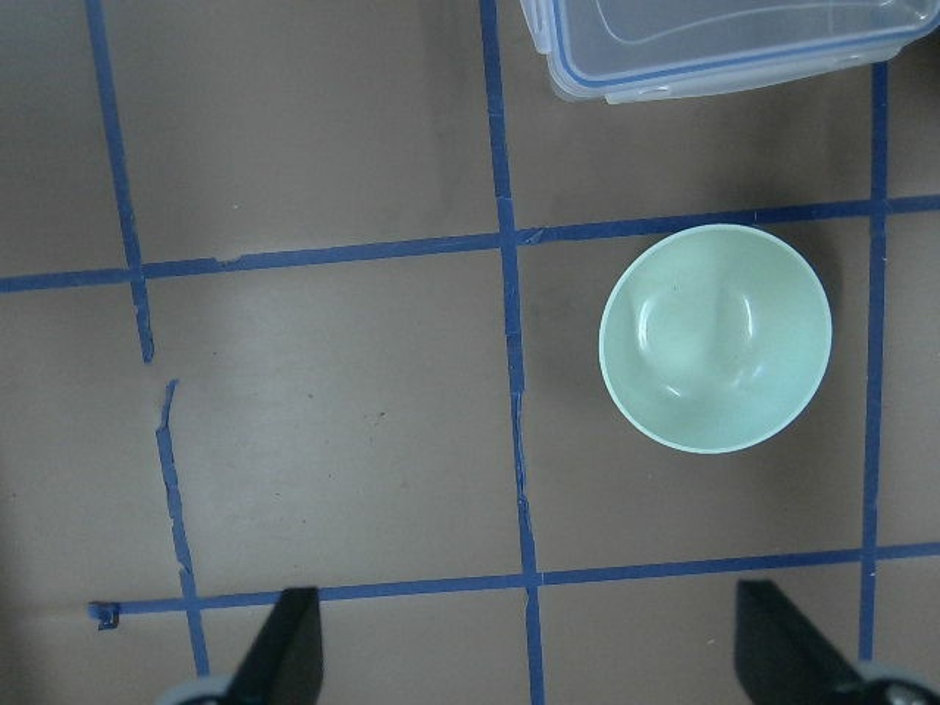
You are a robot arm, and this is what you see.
**my fingertips and the green bowl at pixel (716, 323): how far apart? Answer in a sentence.**
That's about 0.331 m.

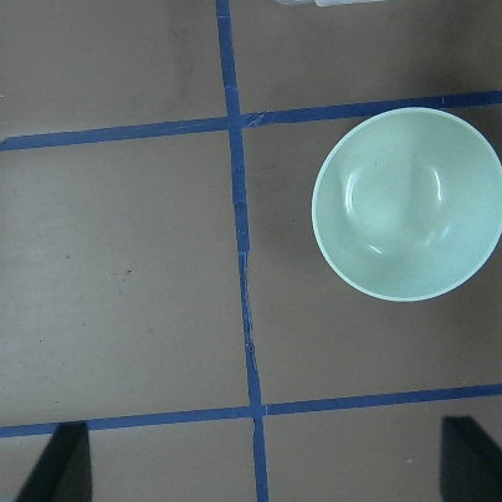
**my fingertips and the green bowl at pixel (410, 189): how far apart? Answer in a sentence.**
That's about 0.329 m.

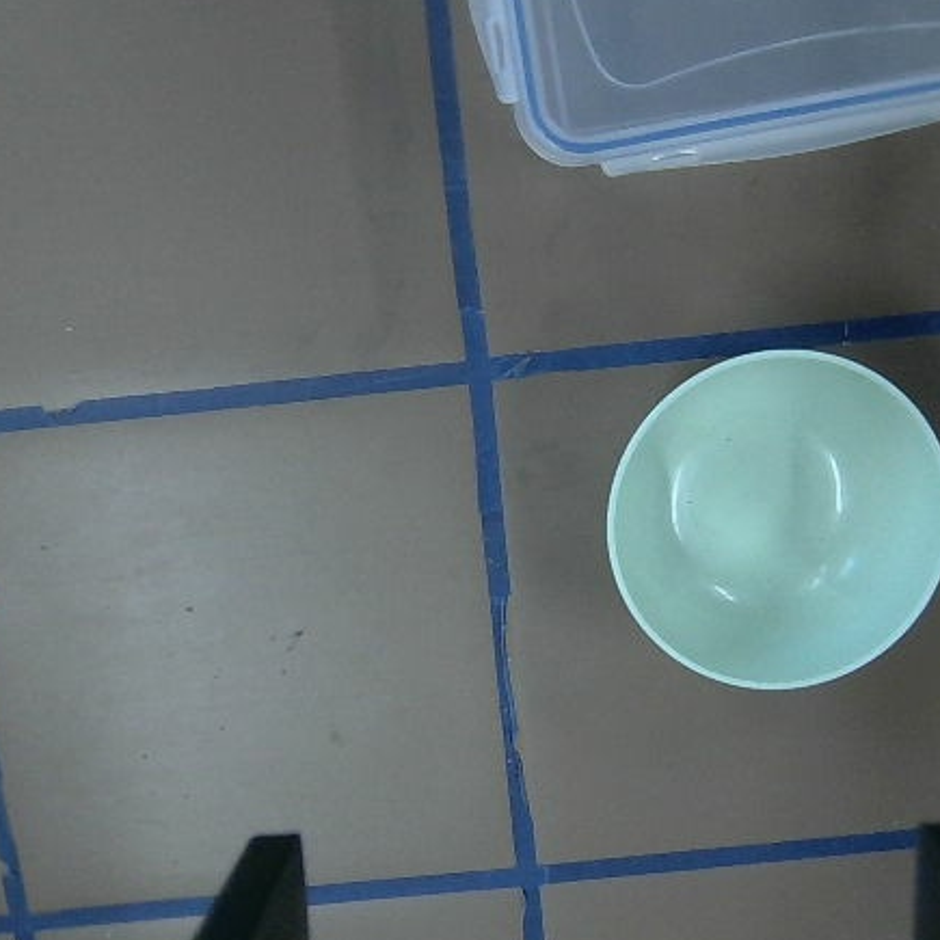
**my fingertips and the green bowl at pixel (781, 500): how far apart? Answer in a sentence.**
That's about 0.303 m.

